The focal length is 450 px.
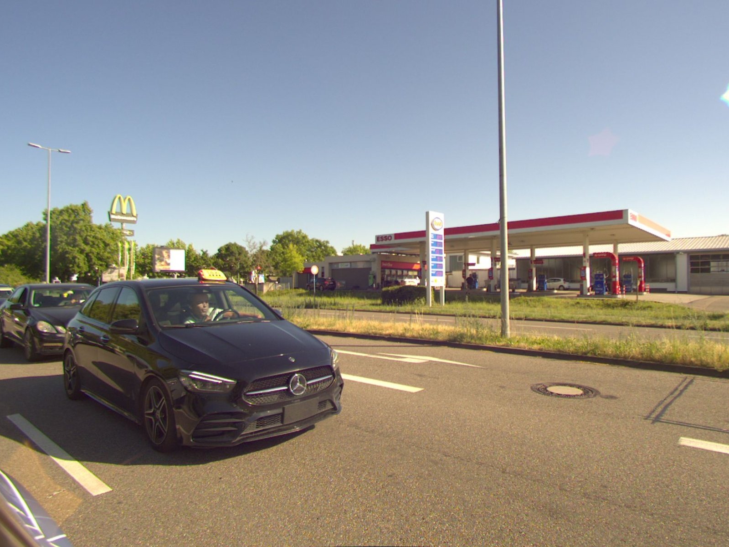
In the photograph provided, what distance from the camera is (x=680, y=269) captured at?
4723cm

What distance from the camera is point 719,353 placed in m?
7.00

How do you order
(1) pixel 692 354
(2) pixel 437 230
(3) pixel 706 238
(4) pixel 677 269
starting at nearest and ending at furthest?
(1) pixel 692 354
(2) pixel 437 230
(4) pixel 677 269
(3) pixel 706 238

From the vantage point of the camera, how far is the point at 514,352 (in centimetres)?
882

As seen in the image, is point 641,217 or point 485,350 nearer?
point 485,350

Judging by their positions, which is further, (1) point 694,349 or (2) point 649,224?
(2) point 649,224

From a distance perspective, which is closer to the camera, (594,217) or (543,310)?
(543,310)

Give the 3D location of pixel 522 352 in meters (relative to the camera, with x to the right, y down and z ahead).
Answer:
(3.08, 1.49, 8.72)

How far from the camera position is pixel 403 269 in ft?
193

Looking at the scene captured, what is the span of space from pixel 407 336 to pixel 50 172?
101 feet

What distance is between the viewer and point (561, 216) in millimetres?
33060

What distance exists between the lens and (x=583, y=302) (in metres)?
29.1

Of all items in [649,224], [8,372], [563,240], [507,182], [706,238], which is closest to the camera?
[8,372]

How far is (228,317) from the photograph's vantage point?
20.0 feet

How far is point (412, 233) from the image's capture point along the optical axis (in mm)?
42666

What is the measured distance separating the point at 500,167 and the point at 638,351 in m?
4.45

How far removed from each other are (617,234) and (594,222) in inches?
317

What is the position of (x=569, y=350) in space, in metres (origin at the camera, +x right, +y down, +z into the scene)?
(3.80, 1.39, 8.30)

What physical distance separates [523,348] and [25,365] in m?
9.48

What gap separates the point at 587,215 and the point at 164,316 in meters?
32.4

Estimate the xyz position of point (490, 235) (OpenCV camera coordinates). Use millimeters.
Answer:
(10457, -3034, 37119)

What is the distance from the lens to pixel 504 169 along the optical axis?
9.76 meters

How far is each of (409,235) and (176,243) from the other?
145 ft
